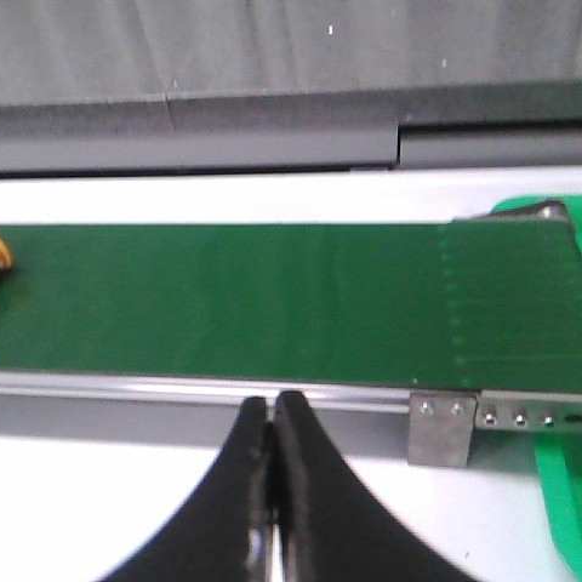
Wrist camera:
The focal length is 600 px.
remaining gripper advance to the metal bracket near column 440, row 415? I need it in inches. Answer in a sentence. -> Projected onto the approach axis, the distance from the fingertips to the metal bracket near column 440, row 415 comes to 7.1 in.
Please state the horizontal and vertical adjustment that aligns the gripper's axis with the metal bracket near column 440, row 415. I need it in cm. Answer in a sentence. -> The gripper should go 8.8 cm to the right and 11.3 cm down.
